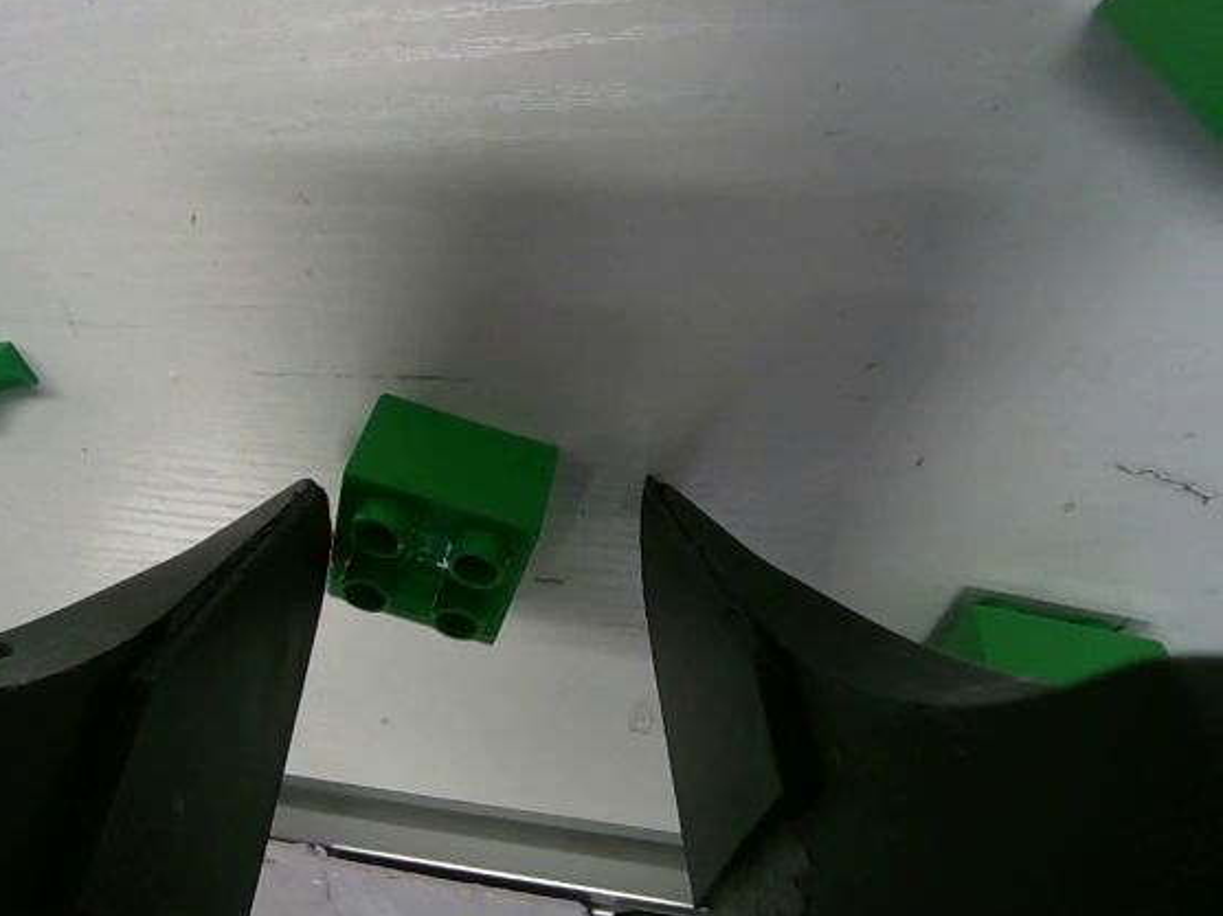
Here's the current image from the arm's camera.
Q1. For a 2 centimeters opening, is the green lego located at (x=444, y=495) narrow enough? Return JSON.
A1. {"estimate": false}

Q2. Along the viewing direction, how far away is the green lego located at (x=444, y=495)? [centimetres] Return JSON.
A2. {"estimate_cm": 13.1}

